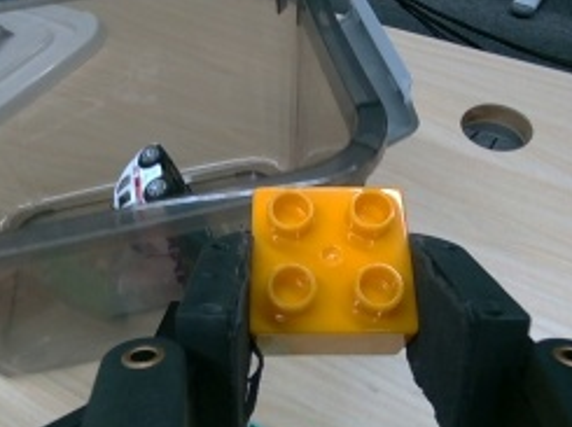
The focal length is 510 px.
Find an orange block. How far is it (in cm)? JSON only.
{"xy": [332, 304], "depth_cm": 9.3}
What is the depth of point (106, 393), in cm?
6.1
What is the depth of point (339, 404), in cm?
25.4
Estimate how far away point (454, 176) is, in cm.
33.7
